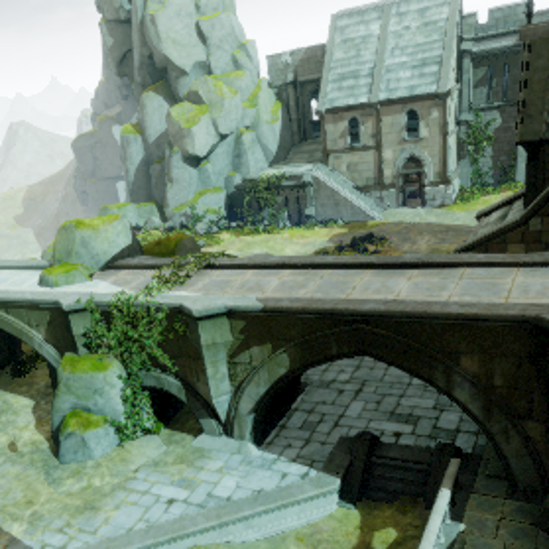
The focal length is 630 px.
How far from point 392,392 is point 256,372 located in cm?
590

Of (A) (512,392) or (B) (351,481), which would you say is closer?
(A) (512,392)

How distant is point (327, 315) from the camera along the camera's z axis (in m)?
17.3

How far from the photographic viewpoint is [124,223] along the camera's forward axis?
2513 cm

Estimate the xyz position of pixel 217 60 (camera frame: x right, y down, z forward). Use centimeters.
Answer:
(-497, -1665, 5298)

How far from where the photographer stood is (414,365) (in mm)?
16686

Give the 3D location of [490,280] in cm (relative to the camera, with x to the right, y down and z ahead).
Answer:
(549, 30, 1803)

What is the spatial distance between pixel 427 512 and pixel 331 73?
38.3 meters

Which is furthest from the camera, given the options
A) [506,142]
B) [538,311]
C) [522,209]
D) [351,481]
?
[506,142]

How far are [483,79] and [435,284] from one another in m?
35.1

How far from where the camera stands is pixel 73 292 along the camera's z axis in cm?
2143

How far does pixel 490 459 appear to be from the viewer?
18.1m

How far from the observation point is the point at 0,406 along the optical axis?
24.6m

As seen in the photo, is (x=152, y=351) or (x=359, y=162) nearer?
(x=152, y=351)

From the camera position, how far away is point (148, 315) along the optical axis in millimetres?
19808

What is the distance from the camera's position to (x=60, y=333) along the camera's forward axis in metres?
21.8

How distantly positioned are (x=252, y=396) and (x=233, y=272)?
4.67 metres

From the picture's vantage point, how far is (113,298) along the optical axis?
19.9 m

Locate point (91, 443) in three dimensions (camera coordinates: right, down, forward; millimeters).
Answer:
(-6023, 5560, 19562)

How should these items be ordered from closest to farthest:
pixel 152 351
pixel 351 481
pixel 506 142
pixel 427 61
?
1. pixel 351 481
2. pixel 152 351
3. pixel 427 61
4. pixel 506 142

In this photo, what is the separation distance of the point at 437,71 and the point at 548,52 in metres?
24.9

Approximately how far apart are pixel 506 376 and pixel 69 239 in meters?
16.3

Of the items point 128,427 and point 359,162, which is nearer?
point 128,427
